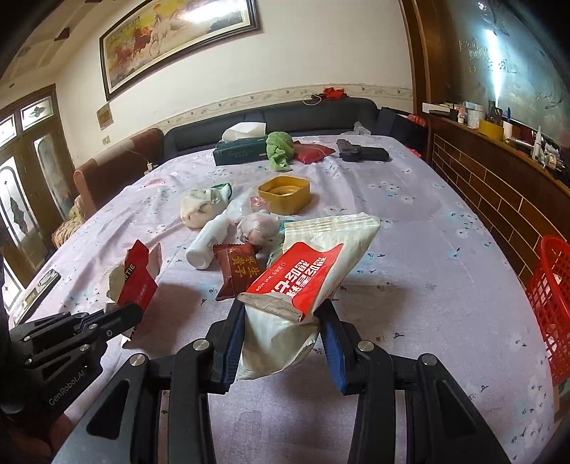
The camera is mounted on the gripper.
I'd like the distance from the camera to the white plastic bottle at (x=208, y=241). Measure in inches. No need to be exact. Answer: 9 in from the camera.
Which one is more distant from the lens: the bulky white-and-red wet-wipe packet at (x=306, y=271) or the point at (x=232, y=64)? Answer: The point at (x=232, y=64), by depth.
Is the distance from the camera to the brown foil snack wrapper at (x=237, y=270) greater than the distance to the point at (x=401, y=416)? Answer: Yes
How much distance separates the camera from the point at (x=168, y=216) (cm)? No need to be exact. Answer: The camera is 35 cm from the point at (x=168, y=216).
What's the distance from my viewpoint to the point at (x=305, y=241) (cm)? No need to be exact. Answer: Somewhere near 14 cm.
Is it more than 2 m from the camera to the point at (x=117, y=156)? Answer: No
